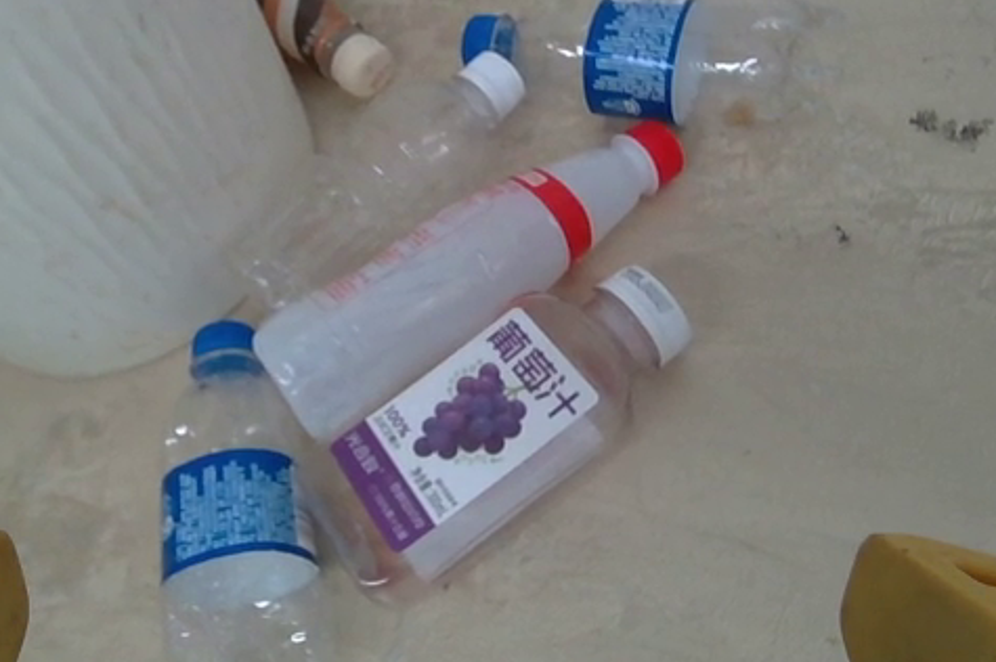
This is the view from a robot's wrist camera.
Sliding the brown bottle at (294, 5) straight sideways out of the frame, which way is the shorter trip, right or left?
Left.
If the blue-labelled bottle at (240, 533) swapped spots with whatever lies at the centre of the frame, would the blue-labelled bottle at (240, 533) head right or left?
Right.
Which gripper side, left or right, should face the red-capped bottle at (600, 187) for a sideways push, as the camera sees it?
Right.
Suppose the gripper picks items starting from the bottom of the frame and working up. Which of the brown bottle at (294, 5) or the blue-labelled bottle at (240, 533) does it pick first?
The blue-labelled bottle.
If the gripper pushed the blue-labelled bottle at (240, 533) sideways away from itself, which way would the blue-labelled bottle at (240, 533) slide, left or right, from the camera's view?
Left.
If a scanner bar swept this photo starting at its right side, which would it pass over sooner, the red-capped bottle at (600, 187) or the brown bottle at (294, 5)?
The red-capped bottle.
